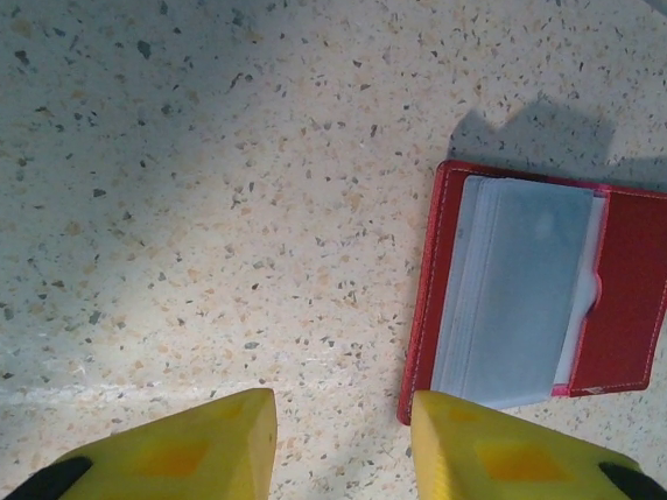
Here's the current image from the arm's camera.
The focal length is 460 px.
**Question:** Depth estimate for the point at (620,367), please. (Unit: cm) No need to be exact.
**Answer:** I'd estimate 23 cm.

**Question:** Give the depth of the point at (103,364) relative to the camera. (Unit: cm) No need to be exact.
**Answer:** 13 cm.

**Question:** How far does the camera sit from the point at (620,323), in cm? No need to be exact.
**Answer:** 22 cm.

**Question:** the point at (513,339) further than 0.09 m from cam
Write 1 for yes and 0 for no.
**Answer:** 1

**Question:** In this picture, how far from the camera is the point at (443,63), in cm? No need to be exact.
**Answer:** Around 16 cm.

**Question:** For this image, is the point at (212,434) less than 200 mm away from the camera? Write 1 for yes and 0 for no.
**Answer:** 1

